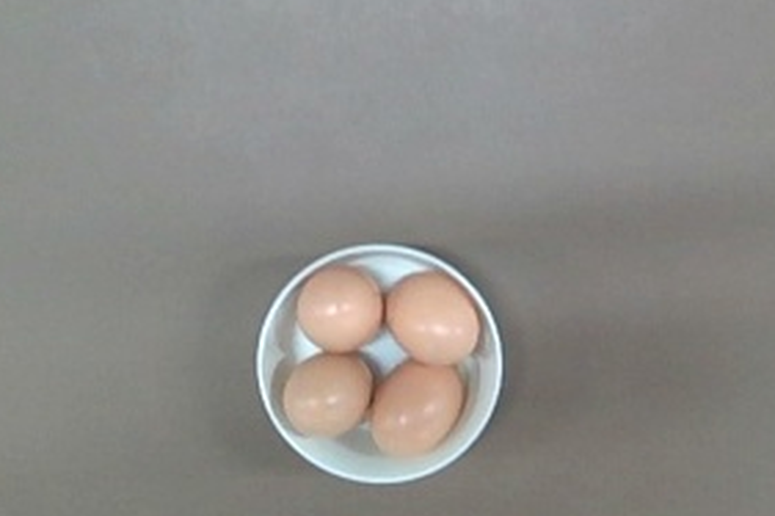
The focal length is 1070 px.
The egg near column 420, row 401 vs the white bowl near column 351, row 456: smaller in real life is the egg.
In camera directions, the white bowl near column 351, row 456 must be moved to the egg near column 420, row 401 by 1.4 inches to the right, 1.2 inches up and 0.6 inches back.
